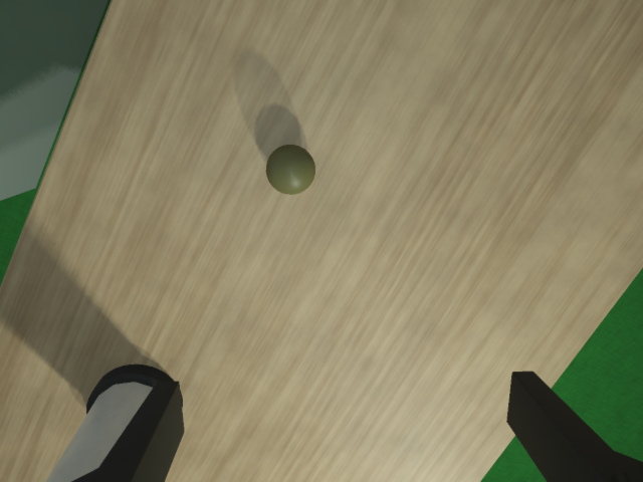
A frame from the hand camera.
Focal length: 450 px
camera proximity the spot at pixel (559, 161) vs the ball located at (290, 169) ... ball located at (290, 169)
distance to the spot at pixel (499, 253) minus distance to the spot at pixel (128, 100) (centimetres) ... 7.3
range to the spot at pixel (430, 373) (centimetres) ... 48.6
